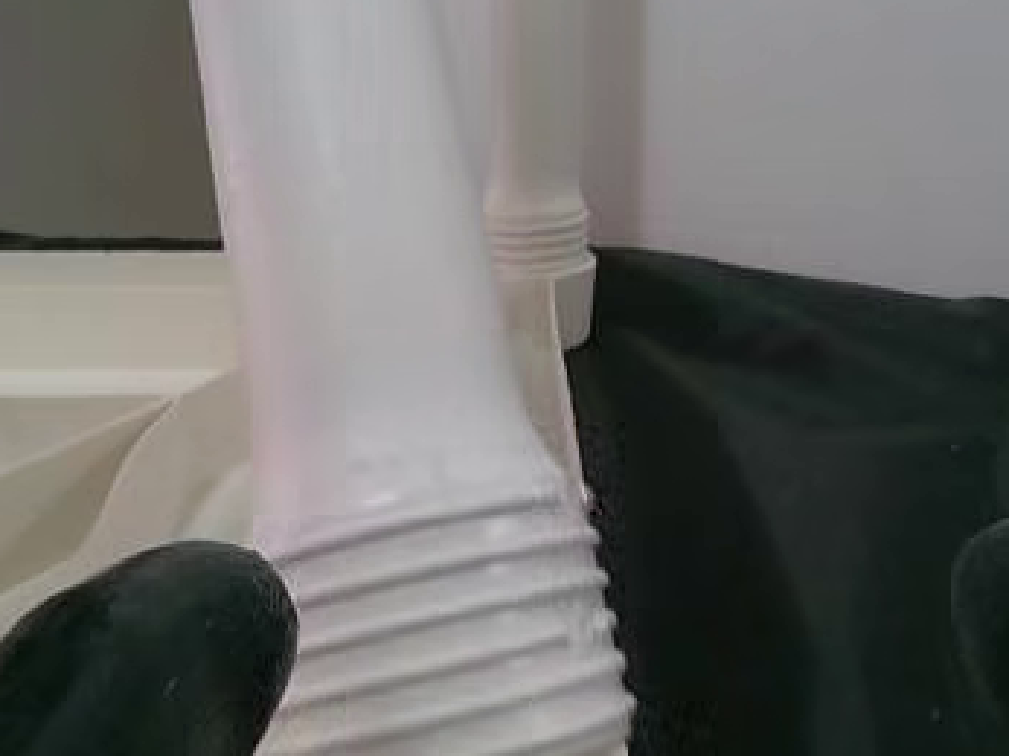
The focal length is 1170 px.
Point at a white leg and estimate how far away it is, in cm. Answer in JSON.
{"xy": [536, 199], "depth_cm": 48.4}
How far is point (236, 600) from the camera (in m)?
0.09
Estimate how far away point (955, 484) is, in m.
0.39
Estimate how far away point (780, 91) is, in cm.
47.1
